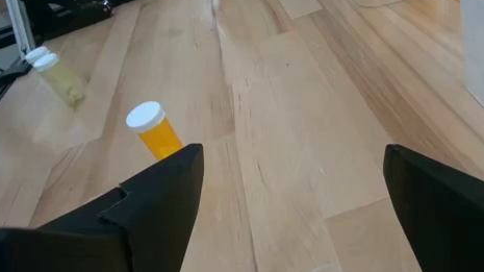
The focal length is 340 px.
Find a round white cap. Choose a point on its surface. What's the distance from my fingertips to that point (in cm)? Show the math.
Where the fingertips would meet: at (300, 156), depth ≈ 10.9 cm
Round white cap: at (147, 114), depth ≈ 24.0 cm
Ahead = object depth - fingertip depth = 24.0 - 10.9 = 13.1 cm
Right of the fingertips ≈ -9.6 cm
Down from the fingertips ≈ -0.8 cm
Total distance = √(ahead² + right² + down²) = √(13.1² + (-9.6)² + (-0.8)²) = 16.3 cm
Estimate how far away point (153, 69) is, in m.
0.42
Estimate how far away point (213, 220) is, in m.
0.23
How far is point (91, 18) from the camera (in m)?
0.63
